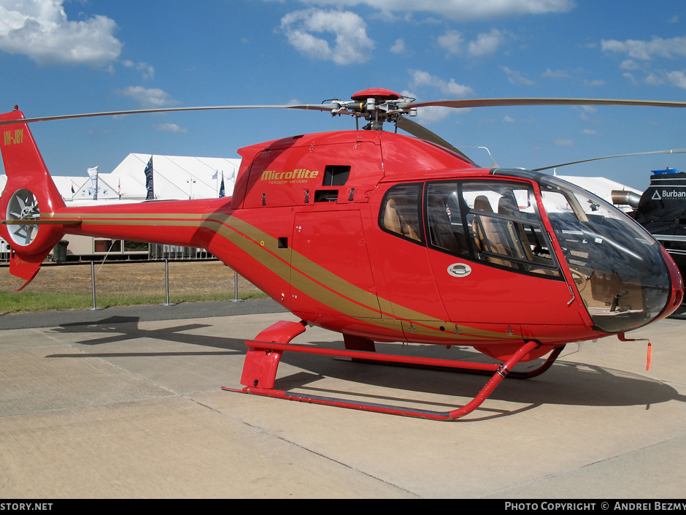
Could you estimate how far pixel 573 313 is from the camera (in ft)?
17.7

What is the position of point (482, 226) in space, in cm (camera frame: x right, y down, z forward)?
(136, -31, 568)

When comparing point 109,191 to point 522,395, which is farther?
point 109,191

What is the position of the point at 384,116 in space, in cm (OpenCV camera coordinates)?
(49, -169, 697)

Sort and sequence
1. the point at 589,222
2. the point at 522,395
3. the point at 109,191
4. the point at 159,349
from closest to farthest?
the point at 589,222 < the point at 522,395 < the point at 159,349 < the point at 109,191

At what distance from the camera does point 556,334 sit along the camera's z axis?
558cm

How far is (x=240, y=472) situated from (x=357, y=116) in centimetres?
437

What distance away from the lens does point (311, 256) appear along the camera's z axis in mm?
6806

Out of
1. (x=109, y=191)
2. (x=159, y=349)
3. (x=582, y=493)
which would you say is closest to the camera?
(x=582, y=493)

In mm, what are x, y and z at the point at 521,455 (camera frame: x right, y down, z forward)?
(1461, 1619, 4767)

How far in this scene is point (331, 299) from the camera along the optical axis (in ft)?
22.1

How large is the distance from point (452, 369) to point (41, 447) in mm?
5178

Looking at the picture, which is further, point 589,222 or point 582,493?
point 589,222

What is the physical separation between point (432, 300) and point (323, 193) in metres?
1.85

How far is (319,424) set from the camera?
18.5 feet

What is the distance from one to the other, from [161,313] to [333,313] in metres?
7.94

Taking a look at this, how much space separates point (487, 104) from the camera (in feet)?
19.9

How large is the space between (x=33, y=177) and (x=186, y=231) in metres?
3.80

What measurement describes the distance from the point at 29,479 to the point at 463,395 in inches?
176

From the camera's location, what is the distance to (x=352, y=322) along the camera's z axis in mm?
6716

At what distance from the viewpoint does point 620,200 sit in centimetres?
1631

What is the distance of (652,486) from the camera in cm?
410
